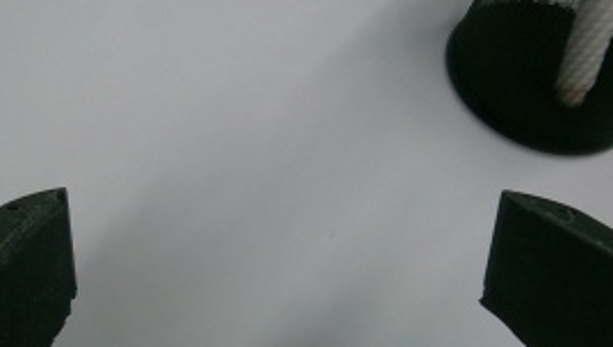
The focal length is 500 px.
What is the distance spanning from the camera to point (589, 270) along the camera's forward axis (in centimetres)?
8.1

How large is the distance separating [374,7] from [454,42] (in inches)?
1.63

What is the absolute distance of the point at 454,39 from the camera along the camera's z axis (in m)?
0.236

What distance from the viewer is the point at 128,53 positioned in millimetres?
214

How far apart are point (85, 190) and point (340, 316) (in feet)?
0.345

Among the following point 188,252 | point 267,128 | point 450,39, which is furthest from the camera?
point 450,39

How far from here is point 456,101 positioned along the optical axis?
0.226 m

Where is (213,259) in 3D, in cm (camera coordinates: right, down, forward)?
(-3.4, 3.1, 17.6)

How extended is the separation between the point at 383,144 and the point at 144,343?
0.120 metres

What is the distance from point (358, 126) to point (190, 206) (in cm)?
7.8

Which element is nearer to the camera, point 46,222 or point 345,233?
point 46,222

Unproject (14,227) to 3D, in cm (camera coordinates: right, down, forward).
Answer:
(-4.6, 0.8, 7.2)

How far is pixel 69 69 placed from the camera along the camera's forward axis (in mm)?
205

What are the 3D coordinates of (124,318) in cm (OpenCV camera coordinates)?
(-6.2, 4.9, 16.1)

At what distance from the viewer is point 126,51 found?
0.703 feet

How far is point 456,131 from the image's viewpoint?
21.8cm

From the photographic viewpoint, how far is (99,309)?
0.528 feet

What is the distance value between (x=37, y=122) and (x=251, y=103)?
0.089 meters

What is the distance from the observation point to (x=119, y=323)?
160mm

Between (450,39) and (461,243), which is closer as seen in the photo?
(461,243)

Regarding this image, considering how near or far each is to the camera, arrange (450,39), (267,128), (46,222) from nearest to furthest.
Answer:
(46,222)
(267,128)
(450,39)

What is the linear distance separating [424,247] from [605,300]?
112mm

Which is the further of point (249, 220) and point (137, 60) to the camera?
point (137, 60)
